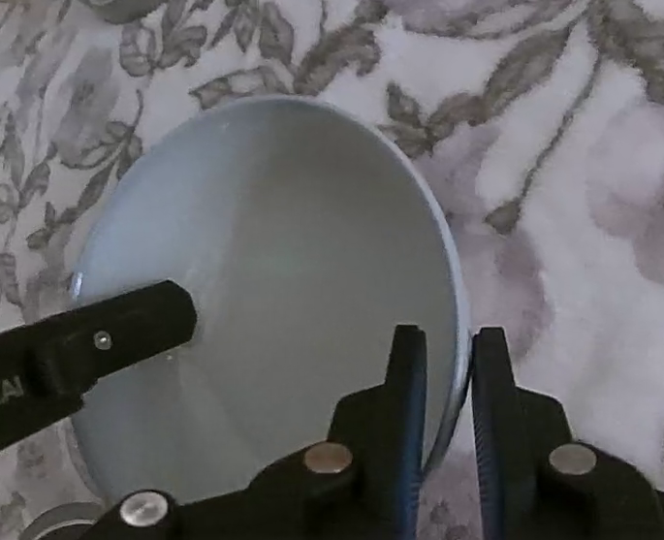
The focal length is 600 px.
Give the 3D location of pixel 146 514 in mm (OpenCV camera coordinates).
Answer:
(-25, 32, 71)

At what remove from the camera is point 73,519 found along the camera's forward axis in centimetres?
19.3

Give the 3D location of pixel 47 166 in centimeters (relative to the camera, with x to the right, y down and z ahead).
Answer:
(-16.7, -5.3, 31.3)

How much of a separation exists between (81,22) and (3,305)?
17.9 cm

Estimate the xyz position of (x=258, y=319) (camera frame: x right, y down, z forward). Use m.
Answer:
(-0.021, 0.014, 0.167)

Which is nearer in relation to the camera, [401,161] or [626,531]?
[626,531]

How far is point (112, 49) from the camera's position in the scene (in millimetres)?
300

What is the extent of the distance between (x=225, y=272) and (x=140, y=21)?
19.4cm

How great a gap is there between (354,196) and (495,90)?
0.205ft

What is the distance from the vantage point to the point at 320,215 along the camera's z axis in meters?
0.153

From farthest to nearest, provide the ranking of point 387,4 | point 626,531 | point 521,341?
point 387,4 → point 521,341 → point 626,531

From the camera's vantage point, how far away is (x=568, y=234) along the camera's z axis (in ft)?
0.493

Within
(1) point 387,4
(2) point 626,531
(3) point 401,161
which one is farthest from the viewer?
(1) point 387,4

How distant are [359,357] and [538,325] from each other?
48mm

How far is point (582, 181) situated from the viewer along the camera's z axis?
15.0cm

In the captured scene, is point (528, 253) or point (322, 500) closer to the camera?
point (322, 500)

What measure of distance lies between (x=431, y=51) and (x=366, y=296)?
0.292 ft

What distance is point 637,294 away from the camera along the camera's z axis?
0.138 metres

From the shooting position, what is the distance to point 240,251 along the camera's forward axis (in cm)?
16.9

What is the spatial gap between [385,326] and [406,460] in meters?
0.064

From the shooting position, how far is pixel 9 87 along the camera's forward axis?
379 mm

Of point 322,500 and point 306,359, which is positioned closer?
point 322,500

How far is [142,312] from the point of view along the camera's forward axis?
15.4cm
